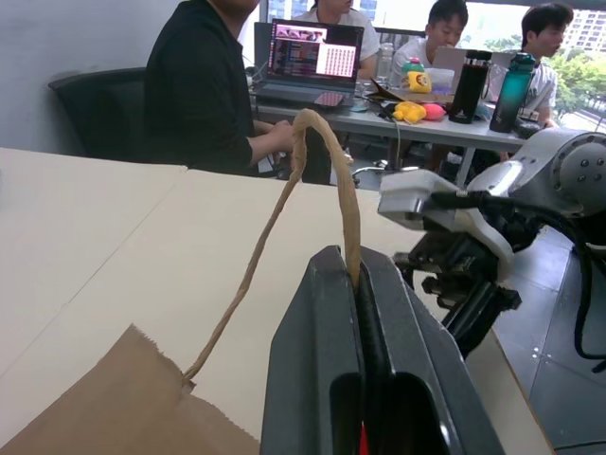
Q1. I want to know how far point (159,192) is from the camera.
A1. 0.567 meters, roughly.

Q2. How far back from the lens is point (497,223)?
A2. Looks like 0.257 meters.

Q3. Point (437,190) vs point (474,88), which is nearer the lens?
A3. Point (437,190) is nearer.

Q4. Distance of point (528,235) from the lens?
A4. Depth: 0.271 meters.

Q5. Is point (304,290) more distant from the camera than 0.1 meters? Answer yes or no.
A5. no

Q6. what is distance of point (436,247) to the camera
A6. That's 0.260 meters.

